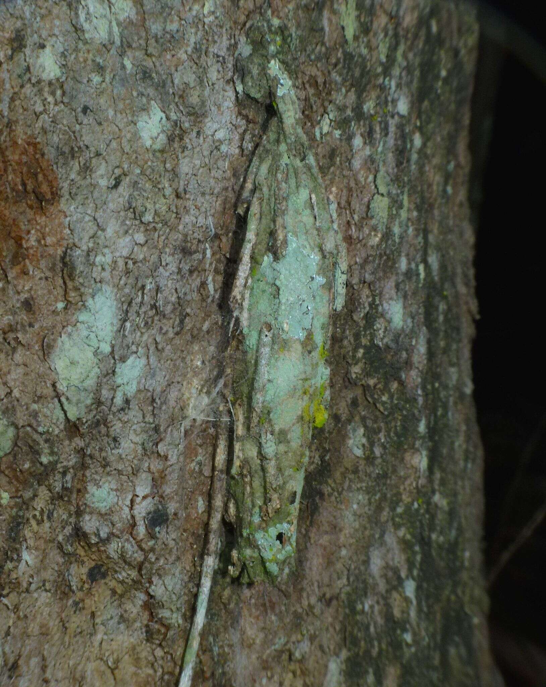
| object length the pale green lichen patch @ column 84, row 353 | 0.017 meters |
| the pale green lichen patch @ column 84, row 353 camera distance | 0.112 meters |
